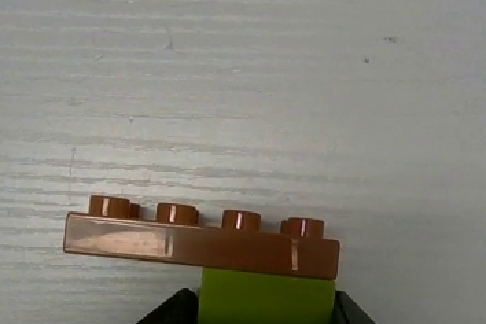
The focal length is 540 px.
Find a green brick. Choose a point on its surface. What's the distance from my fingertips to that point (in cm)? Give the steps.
Where the fingertips would meet: pixel (261, 304), depth ~ 14.9 cm
Green brick: pixel (251, 312), depth ~ 12.7 cm
Ahead = object depth - fingertip depth = 12.7 - 14.9 = -2.2 cm
Right of the fingertips ~ -0.1 cm
Down from the fingertips ~ -0.1 cm
Distance = sqrt(ahead**2 + right**2 + down**2) = sqrt((-2.2)**2 + (-0.1)**2 + (-0.1)**2) = 2.2 cm
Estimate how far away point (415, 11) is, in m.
0.163
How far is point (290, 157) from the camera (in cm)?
15.9
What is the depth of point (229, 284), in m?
0.127
